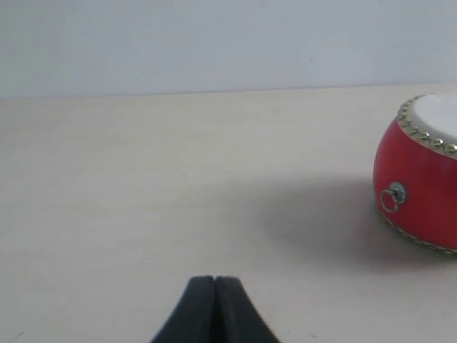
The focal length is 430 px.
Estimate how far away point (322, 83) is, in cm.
67.1
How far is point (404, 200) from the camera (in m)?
0.354
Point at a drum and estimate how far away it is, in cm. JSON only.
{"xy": [441, 177], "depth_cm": 32.3}
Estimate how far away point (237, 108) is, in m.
0.610
